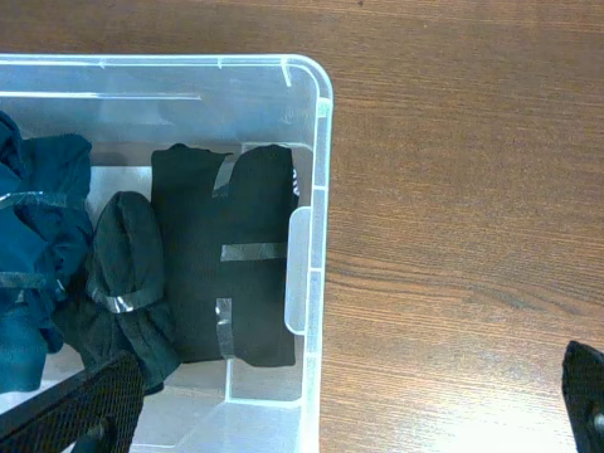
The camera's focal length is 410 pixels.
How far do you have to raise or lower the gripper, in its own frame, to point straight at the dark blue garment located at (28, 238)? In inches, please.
The gripper's vertical error to the dark blue garment located at (28, 238), expressed in its own frame, is 2.8 in down.
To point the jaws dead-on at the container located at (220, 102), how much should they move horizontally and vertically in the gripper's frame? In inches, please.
Just 3.6 in left and 1.0 in up.
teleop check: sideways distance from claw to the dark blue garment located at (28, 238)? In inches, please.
For the dark blue garment located at (28, 238): 9.6 in left.
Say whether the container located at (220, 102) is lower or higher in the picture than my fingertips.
The container located at (220, 102) is higher in the picture.
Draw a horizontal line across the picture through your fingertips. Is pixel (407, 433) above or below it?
Pixel (407, 433) appears below the fingertips in the picture.
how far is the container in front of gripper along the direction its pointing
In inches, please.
Looks like 10.4 in.
